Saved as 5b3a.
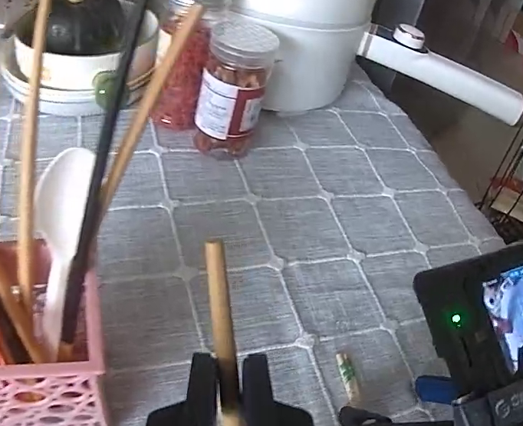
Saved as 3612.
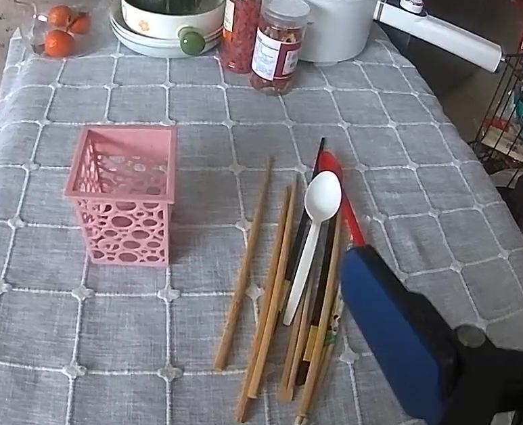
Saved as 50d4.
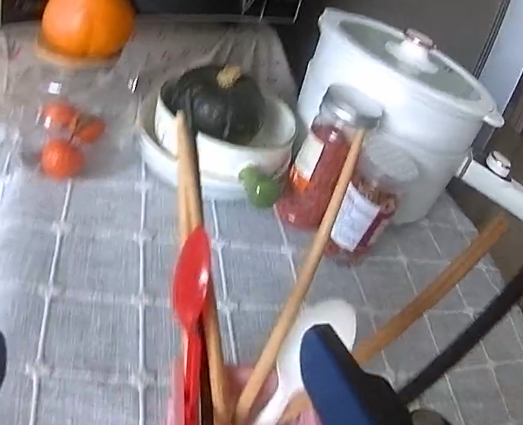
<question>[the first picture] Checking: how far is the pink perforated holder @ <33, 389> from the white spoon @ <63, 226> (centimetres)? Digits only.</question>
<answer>7.7</answer>
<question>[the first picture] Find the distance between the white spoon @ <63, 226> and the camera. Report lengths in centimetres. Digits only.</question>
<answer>20.7</answer>
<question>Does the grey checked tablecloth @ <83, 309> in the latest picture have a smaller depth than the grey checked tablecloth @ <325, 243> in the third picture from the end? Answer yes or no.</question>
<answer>Yes</answer>
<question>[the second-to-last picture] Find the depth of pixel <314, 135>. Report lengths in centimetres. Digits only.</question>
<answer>48.2</answer>
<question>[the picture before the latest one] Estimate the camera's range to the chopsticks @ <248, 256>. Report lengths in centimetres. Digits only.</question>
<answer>36.6</answer>
